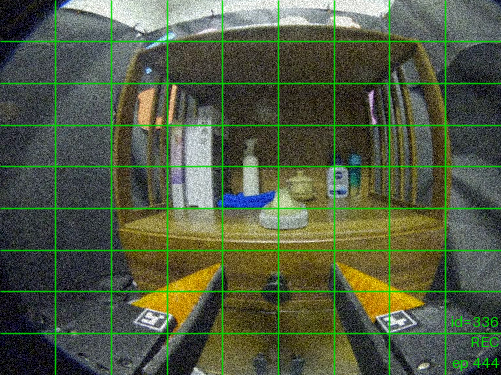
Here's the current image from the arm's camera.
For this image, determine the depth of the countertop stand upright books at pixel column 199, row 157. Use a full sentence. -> The countertop stand upright books at pixel column 199, row 157 appear at a camera distance of 466 mm.
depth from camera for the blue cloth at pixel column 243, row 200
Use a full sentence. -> The depth of the blue cloth at pixel column 243, row 200 is 479 mm.
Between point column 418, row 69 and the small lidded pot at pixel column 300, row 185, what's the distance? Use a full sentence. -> The real-world distance between point column 418, row 69 and the small lidded pot at pixel column 300, row 185 is approximately 417 mm.
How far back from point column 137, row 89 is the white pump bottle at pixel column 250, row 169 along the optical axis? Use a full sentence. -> The front-to-back separation from point column 137, row 89 back to the white pump bottle at pixel column 250, row 169 is 239 mm.
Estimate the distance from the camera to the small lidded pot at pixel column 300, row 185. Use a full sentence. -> Relative to the camera, the small lidded pot at pixel column 300, row 185 sits at a depth of 518 mm.
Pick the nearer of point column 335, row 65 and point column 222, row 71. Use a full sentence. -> Of point column 335, row 65 and point column 222, row 71, the shallower in depth is point column 335, row 65.
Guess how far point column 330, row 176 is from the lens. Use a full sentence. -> Measured from the camera, point column 330, row 176 is 540 mm away.
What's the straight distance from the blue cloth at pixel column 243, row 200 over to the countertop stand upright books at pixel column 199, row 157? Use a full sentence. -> The countertop stand upright books at pixel column 199, row 157 lie at a distance from the blue cloth at pixel column 243, row 200 of about 151 mm.
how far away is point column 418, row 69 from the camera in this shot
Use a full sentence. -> Measured from the camera, point column 418, row 69 is 219 mm away.
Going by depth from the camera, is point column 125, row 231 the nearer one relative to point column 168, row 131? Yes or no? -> yes
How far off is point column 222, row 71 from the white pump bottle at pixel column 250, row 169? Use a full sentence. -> The real-world distance between the white pump bottle at pixel column 250, row 169 and point column 222, row 71 is approximately 306 mm.
